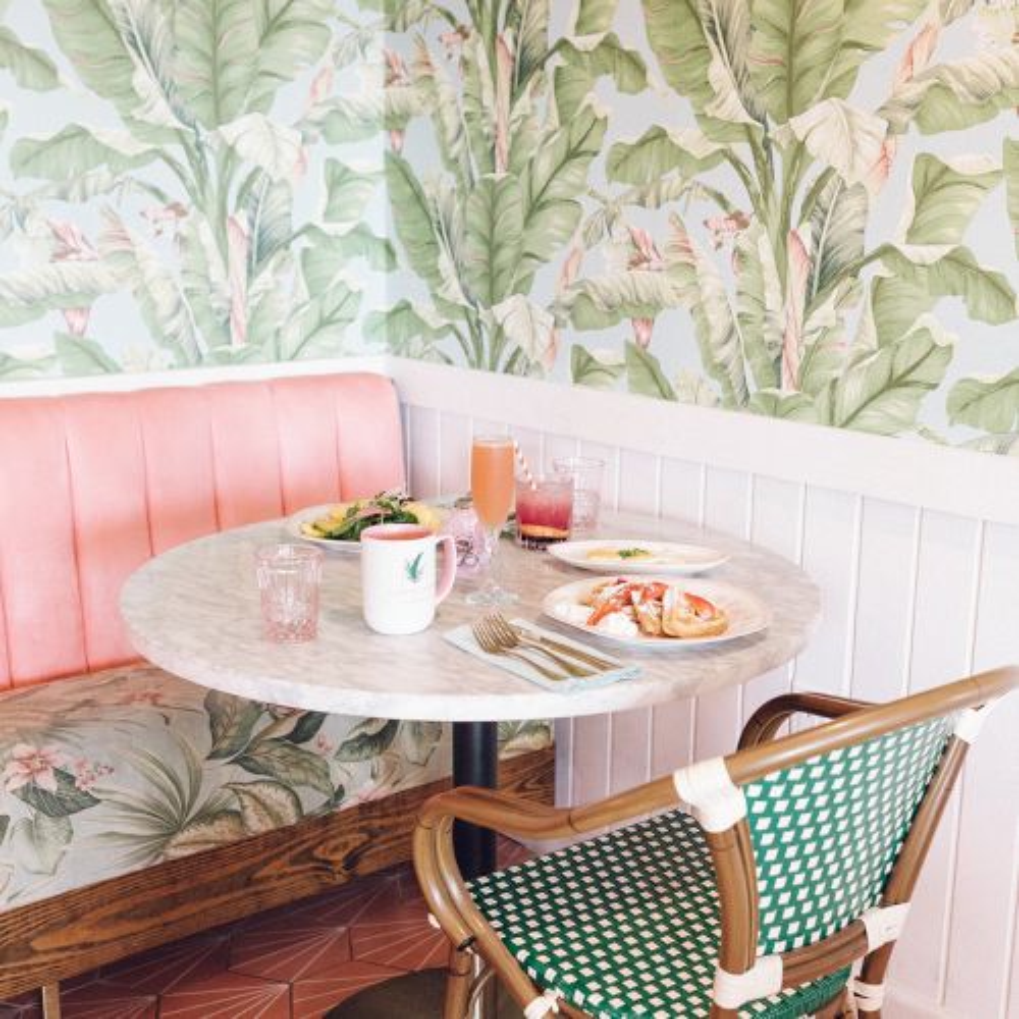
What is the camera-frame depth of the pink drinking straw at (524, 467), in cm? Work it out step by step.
Edge pixels: (513, 442), (537, 484)
Physical size across the line of sight ≈ 8.1 cm
Size in pixels = √((537 - 513)² + (484 - 442)²) = 48 px
Focal length ≈ 1430 px
Distance from the camera = focal length · physical size / size in pixels = 1430 · 8.1 / 48 = 241.3 cm
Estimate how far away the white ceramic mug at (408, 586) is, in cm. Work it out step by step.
Edge pixels: (408, 524), (408, 635)
Physical size across the line of sight ≈ 14.9 cm
Size in pixels = 635 - 524 = 111 px
Distance from the camera = focal length · physical size / size in pixels = 1430 · 14.9 / 111 = 192.0 cm
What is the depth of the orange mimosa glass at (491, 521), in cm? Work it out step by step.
Edge pixels: (493, 439), (492, 607)
Physical size across the line of sight ≈ 26.4 cm
Size in pixels = √((493 - 492)² + (607 - 439)²) = 168 px
Distance from the camera = focal length · physical size / size in pixels = 1430 · 26.4 / 168 = 224.7 cm
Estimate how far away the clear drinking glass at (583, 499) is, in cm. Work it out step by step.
Edge pixels: (575, 456), (591, 532)
Physical size across the line of sight ≈ 13.6 cm
Size in pixels = √((591 - 575)² + (532 - 456)²) = 78 px
Distance from the camera = focal length · physical size / size in pixels = 1430 · 13.6 / 78 = 249.3 cm
